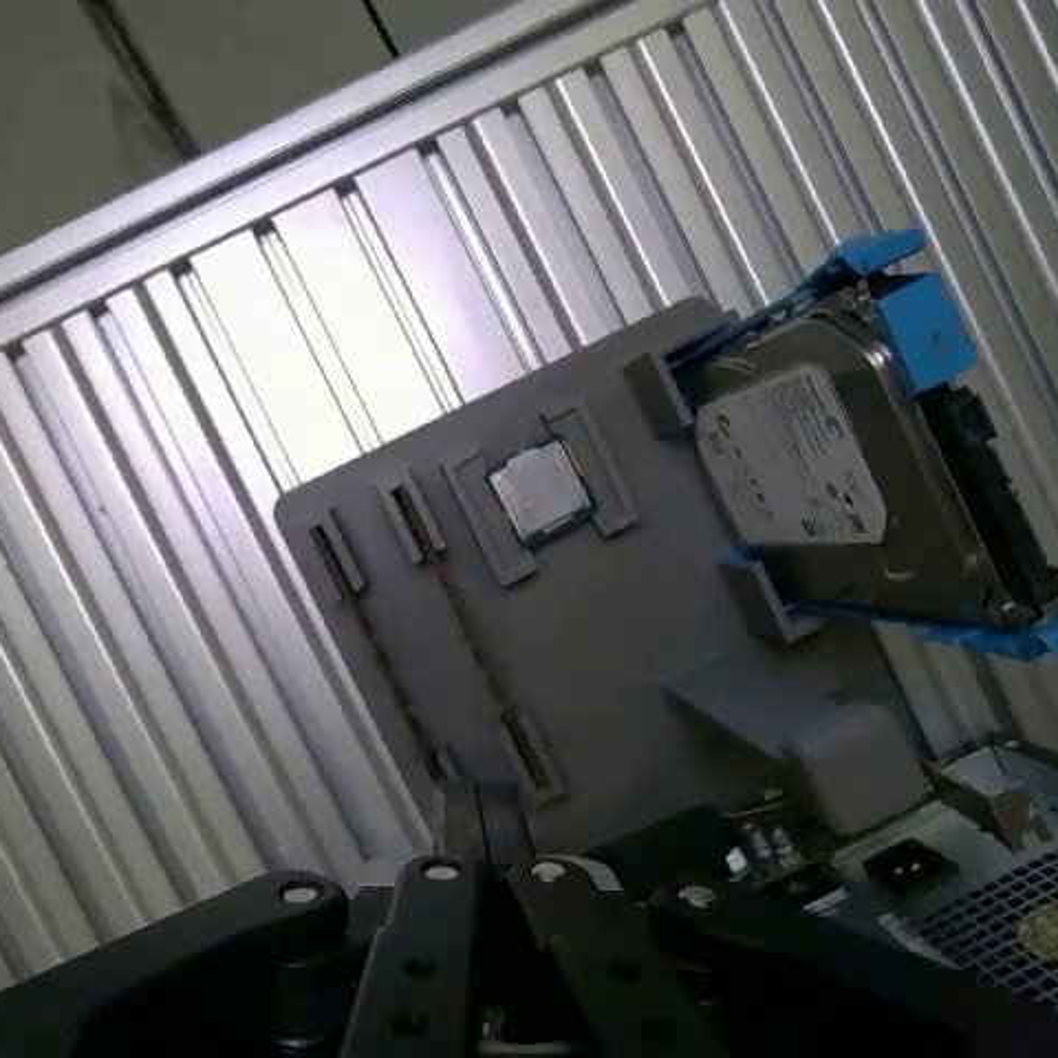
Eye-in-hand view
Question: To pick up the small square silver chip, how wide is it across in millimeters?
Answer: 33

Question: Looking at this photo, is the hard drive or the small square silver chip farther from where the picture was taken?
Answer: small square silver chip

